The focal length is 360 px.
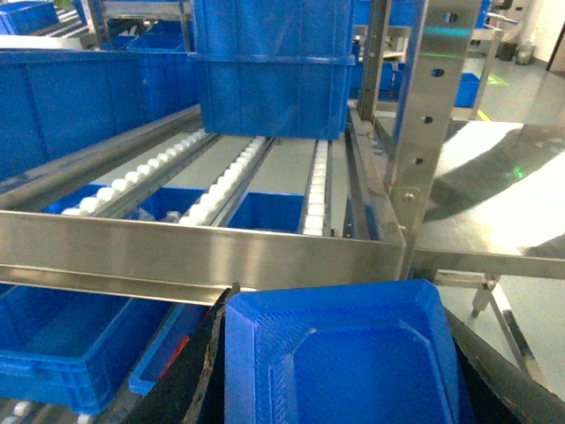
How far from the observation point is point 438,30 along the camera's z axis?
13.61 inches

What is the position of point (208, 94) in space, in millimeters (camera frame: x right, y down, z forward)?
(-181, -283, 792)

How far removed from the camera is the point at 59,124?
570 mm

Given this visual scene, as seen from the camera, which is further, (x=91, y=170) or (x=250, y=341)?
(x=91, y=170)

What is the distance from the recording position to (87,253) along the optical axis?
0.397 m

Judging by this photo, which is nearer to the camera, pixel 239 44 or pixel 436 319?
pixel 436 319

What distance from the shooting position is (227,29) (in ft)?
2.376

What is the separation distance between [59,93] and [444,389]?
2.218ft

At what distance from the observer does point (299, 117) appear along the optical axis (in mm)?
784

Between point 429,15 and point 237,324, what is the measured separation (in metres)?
0.376

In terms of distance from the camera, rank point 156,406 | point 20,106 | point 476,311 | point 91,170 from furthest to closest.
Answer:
point 476,311
point 91,170
point 20,106
point 156,406

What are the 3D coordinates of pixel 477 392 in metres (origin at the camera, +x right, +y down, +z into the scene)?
(0.038, 0.035, 0.072)

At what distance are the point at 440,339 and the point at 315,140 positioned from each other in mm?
768

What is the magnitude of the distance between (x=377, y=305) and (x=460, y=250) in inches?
21.20

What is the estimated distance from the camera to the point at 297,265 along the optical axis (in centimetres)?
36.4

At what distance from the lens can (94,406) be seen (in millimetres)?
751

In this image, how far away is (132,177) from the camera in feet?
1.838
